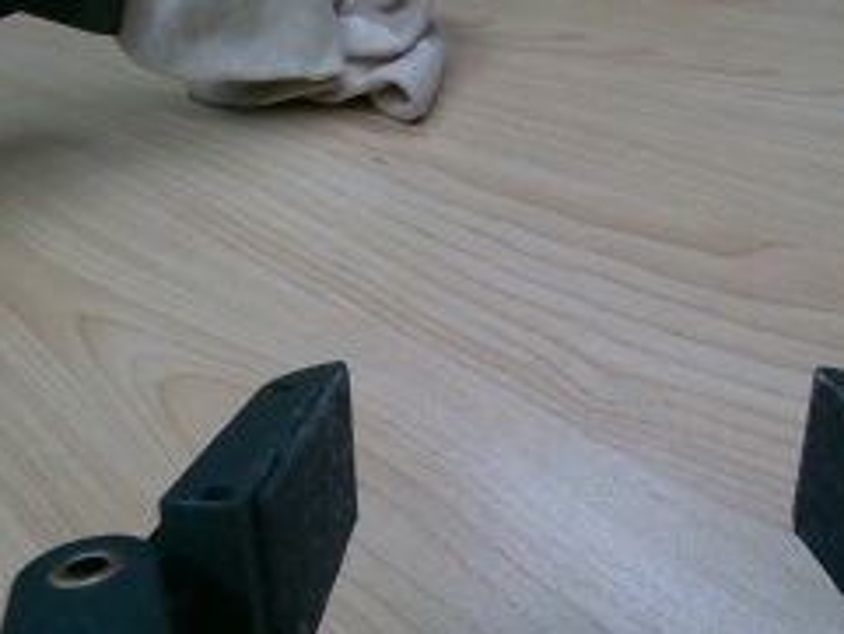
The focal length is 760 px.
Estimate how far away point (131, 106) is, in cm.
32.4
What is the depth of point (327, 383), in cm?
9.5
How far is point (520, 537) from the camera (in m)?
0.150
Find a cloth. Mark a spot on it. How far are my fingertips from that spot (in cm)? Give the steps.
Where the fingertips would meet: at (573, 436), depth ≈ 11.2 cm
Cloth: at (271, 36), depth ≈ 28.6 cm
Ahead = object depth - fingertip depth = 28.6 - 11.2 = 17.4 cm
Right of the fingertips ≈ -10.0 cm
Down from the fingertips ≈ -14.1 cm
Distance = sqrt(ahead^2 + right^2 + down^2) = sqrt(17.4^2 + (-10.0)^2 + (-14.1)^2) = 24.5 cm
